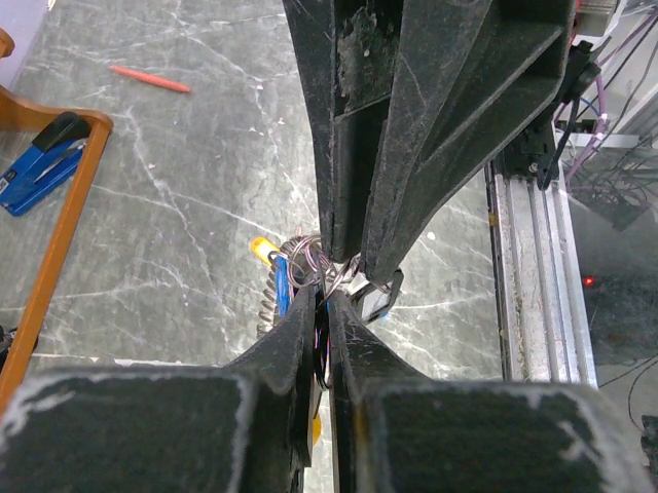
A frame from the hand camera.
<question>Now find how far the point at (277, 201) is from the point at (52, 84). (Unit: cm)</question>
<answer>41.8</answer>
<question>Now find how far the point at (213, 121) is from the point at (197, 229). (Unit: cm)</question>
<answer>17.1</answer>
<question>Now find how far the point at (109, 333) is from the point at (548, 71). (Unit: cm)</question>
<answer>49.7</answer>
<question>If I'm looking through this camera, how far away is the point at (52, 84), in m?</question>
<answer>0.615</answer>
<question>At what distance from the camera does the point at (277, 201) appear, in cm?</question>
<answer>52.2</answer>
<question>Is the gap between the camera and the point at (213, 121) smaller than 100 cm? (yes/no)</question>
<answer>yes</answer>
